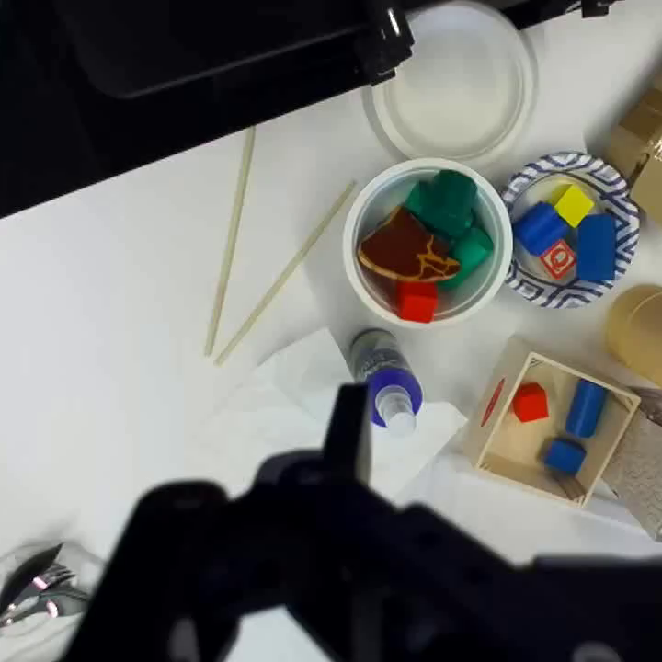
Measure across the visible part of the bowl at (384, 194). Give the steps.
Actual span ≈ 15.5 cm
Edges: (343, 243), (512, 243)
Span in pixels = 512 - 343 = 169 px
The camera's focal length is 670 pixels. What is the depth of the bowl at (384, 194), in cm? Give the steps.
Distance = focal length · actual span / span in pixels = 670 · 15.5 / 169 = 61.4 cm
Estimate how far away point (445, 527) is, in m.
0.094
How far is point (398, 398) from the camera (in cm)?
53.5
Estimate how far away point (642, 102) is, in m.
0.648
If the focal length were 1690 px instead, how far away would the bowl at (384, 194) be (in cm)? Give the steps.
Distance = focal length · actual span / span in pixels = 1690 · 15.5 / 169 = 155.0 cm
